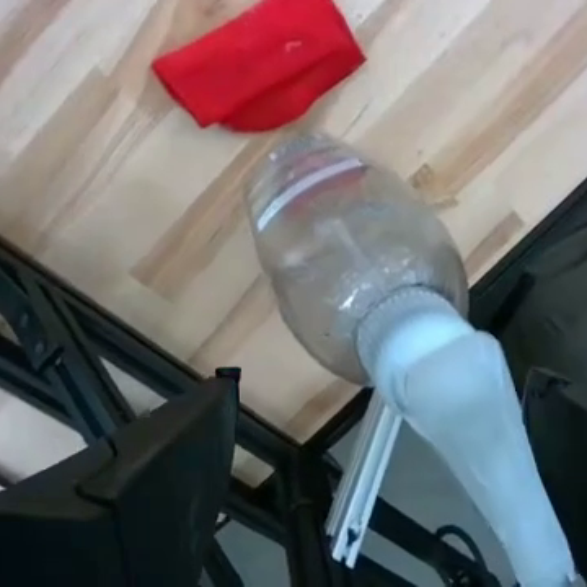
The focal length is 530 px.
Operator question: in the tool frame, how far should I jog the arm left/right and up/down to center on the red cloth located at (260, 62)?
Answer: Left by 5.3 cm and up by 7.8 cm
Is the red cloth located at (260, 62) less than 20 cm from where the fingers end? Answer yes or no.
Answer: No
